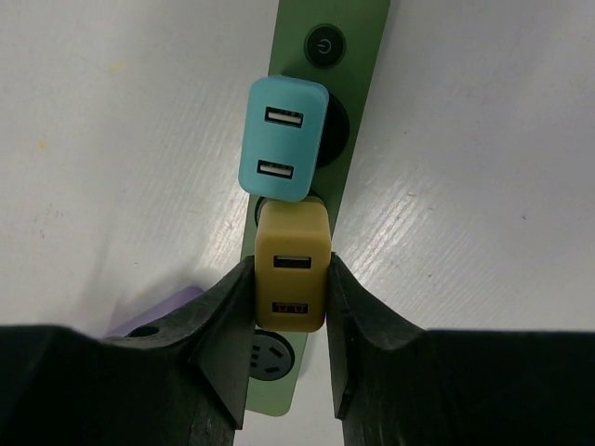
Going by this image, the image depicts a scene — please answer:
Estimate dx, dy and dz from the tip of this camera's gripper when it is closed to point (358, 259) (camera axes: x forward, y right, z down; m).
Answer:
(0.070, 0.038, 0.005)

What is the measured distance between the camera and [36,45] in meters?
0.197

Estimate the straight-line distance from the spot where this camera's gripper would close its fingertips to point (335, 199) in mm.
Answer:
47

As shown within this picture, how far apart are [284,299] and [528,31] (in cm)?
16.9

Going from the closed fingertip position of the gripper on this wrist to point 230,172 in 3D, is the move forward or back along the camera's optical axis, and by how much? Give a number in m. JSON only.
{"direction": "forward", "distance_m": 0.061}

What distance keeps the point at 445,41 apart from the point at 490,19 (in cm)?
2.1

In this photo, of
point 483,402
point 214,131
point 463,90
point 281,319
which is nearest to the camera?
point 483,402

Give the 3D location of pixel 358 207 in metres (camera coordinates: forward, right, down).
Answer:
(0.208, 0.031, -0.008)

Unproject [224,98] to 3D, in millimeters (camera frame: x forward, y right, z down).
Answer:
(196, -43, -66)

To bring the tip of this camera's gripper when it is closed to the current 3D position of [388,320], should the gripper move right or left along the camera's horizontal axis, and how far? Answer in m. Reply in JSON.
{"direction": "right", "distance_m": 0.024}

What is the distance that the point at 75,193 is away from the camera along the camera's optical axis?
22.6 cm

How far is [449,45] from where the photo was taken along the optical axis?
0.175 meters

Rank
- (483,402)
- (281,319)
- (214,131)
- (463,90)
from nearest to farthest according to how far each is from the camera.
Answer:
(483,402) < (281,319) < (463,90) < (214,131)

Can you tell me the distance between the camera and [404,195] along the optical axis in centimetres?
20.3

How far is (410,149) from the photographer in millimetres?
194

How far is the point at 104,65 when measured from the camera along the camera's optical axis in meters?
0.197

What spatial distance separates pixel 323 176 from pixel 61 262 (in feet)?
0.637

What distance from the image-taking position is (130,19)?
18.7cm

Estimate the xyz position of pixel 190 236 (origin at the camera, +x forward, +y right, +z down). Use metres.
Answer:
(0.227, -0.071, 0.010)

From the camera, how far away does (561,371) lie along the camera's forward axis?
0.034m

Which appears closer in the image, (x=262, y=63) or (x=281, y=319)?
(x=281, y=319)

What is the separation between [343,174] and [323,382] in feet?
0.492

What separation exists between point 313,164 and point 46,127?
0.595 feet

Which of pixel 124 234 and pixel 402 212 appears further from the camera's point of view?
pixel 124 234

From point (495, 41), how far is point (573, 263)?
130mm

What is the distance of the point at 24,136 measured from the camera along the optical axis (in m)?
0.217
